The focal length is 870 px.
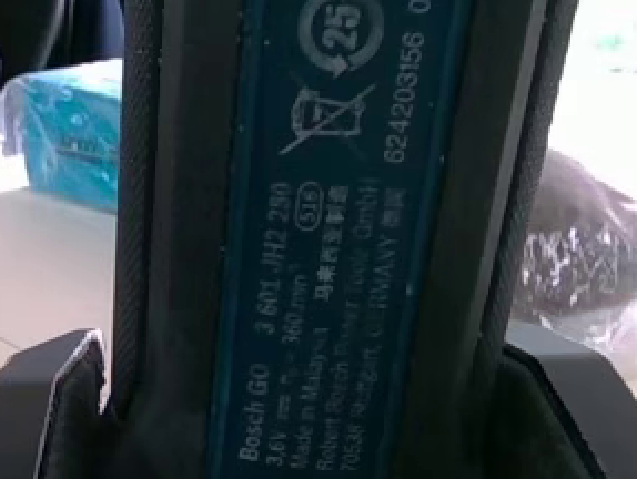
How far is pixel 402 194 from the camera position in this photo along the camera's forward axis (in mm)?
66

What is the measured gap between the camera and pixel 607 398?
2.90 inches

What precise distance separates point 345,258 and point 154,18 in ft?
0.076

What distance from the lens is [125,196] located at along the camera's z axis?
0.071 m

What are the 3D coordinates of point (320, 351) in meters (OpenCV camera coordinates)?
(0.000, 0.009, 0.068)

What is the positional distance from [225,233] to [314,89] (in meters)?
0.012

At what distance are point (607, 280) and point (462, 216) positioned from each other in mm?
386

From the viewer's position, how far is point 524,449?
0.075m

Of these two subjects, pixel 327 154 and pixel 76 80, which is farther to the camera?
pixel 76 80

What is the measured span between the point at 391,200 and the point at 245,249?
0.011 metres

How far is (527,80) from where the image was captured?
67 mm

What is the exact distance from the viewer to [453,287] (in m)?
0.069

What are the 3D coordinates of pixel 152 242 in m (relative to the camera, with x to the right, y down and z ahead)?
(-0.013, 0.000, 0.069)

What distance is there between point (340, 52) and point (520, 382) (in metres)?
0.032

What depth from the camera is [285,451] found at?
7.0 cm

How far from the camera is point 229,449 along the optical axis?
0.070 meters

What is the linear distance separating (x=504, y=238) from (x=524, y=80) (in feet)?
0.039

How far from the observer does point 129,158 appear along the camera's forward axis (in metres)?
0.070

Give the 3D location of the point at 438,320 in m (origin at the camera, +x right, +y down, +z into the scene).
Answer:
(0.009, 0.006, 0.069)

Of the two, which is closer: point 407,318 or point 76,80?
point 407,318
